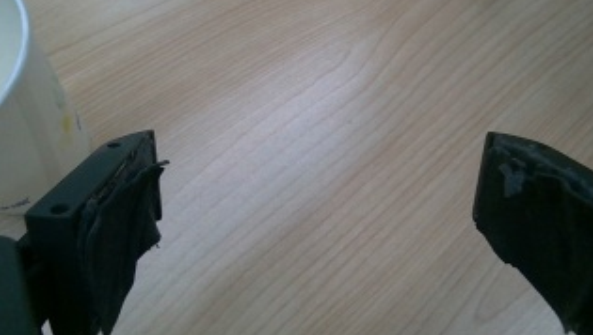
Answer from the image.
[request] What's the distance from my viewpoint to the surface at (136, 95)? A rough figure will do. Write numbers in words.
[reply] Nineteen centimetres
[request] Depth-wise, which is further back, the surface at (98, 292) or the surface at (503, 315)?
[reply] The surface at (503, 315)
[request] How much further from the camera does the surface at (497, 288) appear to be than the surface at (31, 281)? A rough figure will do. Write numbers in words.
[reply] Twelve centimetres
